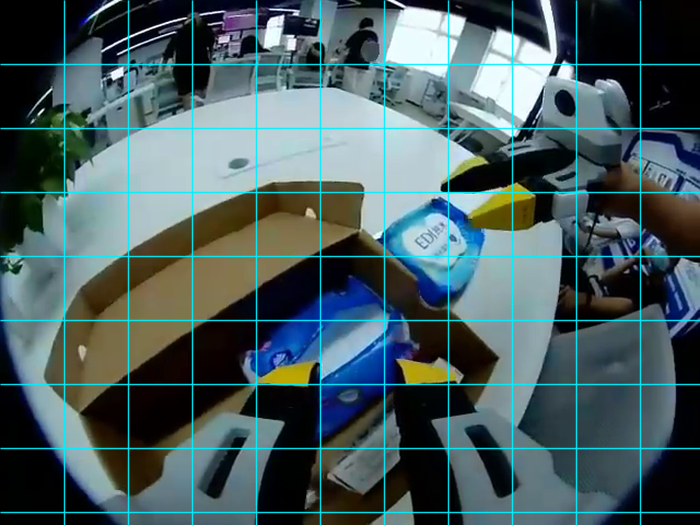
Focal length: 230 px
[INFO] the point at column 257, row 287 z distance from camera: 13.5 cm
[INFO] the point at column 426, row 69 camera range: 357.0 cm
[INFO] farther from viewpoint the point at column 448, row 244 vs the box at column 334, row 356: the point at column 448, row 244
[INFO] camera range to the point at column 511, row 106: 291.5 cm
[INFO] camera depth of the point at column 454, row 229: 31.0 cm
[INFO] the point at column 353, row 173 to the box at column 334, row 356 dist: 34.0 cm
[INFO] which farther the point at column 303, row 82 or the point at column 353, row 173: the point at column 303, row 82
